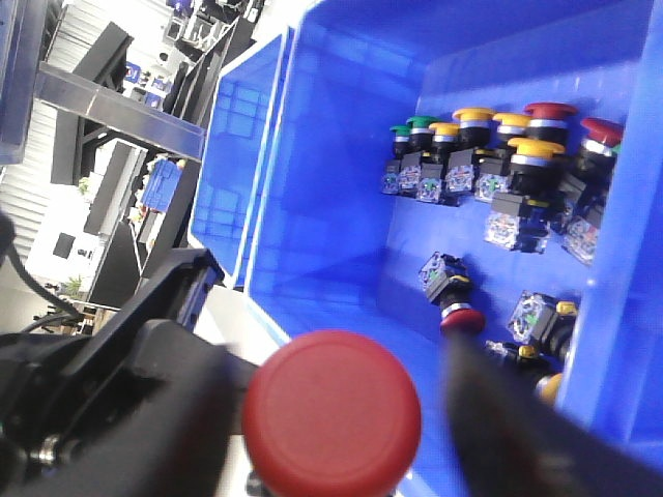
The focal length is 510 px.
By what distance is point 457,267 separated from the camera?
45.9cm

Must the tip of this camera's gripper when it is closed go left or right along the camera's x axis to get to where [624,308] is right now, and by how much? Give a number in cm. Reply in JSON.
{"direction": "right", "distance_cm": 9.2}

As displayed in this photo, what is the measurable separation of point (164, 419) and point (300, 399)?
0.026m

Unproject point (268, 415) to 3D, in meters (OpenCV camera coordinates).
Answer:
(-0.013, 0.035, 0.101)

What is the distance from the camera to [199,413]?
111 mm

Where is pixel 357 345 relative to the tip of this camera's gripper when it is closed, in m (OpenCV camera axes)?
(0.004, -0.009, -0.008)

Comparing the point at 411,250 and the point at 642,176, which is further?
the point at 411,250

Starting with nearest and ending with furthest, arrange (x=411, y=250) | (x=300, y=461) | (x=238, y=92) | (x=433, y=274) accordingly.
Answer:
1. (x=300, y=461)
2. (x=433, y=274)
3. (x=411, y=250)
4. (x=238, y=92)

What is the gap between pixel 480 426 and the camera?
105 millimetres

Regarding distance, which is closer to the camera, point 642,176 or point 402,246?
point 642,176

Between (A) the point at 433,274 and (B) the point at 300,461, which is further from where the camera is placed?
(A) the point at 433,274

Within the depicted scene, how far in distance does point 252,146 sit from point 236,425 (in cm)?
86.9

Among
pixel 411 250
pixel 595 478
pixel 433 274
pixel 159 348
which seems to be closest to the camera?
pixel 595 478

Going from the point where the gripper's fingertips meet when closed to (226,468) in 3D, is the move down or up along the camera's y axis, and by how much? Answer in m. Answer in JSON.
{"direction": "down", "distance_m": 0.022}

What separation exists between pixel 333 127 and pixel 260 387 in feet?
1.572

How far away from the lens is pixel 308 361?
10.7 centimetres

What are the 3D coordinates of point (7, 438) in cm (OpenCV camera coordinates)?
(-10.1, 6.2, 15.8)

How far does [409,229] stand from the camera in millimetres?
555

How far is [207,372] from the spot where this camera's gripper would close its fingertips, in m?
0.031

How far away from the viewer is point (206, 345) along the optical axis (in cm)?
16.1

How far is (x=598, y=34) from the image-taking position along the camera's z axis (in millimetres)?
374

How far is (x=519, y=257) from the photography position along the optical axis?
0.406 meters

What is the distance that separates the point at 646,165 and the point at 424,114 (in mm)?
415

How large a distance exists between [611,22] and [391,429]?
37.7cm

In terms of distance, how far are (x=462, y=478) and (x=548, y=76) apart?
0.381 metres

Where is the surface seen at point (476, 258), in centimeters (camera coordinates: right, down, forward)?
(12.4, 1.8, 45.0)

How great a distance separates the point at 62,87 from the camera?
89.8 centimetres
